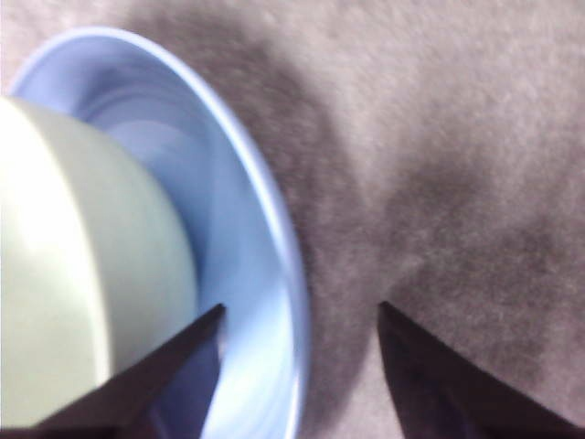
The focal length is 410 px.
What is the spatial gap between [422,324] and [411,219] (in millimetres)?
30

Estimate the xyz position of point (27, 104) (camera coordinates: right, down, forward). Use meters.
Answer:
(-0.075, -0.031, 0.114)

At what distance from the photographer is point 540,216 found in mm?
99

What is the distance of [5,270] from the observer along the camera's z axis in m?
0.163

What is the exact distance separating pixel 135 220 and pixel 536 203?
0.104 meters

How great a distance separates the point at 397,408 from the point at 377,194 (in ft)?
0.188

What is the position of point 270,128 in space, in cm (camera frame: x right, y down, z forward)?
(-1.0, -3.0, 13.7)

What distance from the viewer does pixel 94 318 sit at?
0.094m

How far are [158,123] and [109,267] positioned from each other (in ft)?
0.236

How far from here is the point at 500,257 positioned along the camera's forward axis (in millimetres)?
104

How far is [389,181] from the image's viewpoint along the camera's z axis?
0.386 feet

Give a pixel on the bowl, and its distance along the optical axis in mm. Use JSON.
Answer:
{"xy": [74, 275], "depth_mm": 176}

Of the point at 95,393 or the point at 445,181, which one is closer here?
the point at 95,393

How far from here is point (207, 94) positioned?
0.410 feet

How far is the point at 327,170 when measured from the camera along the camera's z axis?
0.419ft

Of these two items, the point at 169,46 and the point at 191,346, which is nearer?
the point at 191,346

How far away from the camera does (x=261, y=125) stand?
0.456 ft

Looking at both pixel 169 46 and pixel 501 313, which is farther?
pixel 169 46
